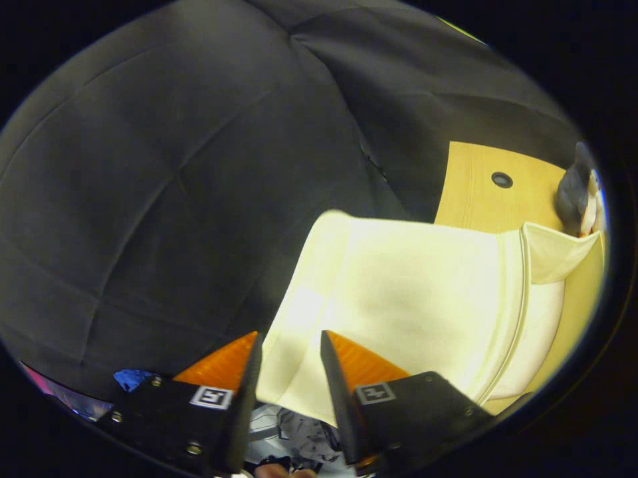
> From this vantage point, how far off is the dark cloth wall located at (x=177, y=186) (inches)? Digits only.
14.5
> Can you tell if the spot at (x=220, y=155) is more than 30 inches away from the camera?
no
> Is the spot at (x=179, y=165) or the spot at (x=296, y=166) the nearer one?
spot at (x=179, y=165)
